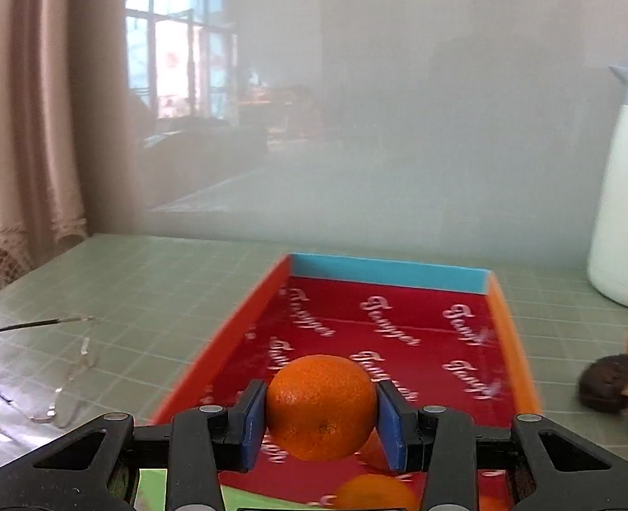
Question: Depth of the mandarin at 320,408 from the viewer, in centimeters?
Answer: 11.7 centimeters

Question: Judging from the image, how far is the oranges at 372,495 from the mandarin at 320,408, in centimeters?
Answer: 6.6 centimeters

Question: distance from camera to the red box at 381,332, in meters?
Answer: 0.331 meters

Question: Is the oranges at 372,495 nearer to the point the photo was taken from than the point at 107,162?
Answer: yes

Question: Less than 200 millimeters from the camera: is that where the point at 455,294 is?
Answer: no

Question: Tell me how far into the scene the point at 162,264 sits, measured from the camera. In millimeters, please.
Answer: 475 millimeters

